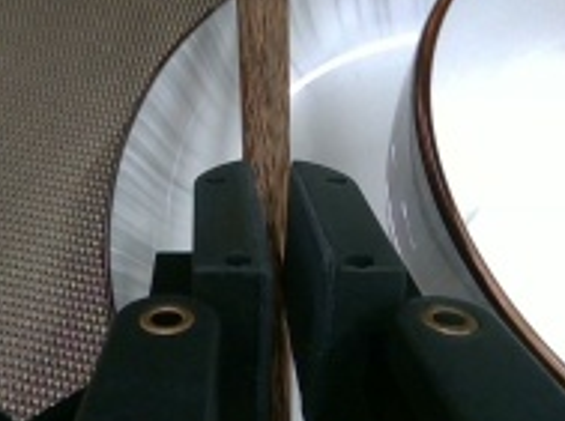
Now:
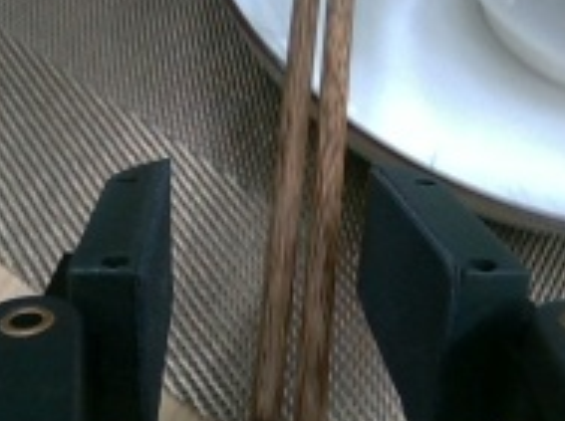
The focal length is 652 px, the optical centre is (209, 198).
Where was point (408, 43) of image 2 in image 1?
hidden
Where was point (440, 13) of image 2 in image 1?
hidden
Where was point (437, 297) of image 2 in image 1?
on the gripper
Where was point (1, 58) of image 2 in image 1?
out of view
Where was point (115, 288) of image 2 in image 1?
on the gripper
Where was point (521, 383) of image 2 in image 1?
on the gripper
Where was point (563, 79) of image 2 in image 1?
hidden
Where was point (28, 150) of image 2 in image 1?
out of view
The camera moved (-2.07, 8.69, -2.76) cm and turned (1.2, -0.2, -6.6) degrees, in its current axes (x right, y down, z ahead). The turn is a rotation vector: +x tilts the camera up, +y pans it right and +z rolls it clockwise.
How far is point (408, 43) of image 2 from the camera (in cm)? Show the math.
Same point in image 1: hidden, so can't triangulate
Depth ≈ 17.4 cm
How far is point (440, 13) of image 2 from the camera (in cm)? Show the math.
Same point in image 1: hidden, so can't triangulate
Depth ≈ 17.9 cm
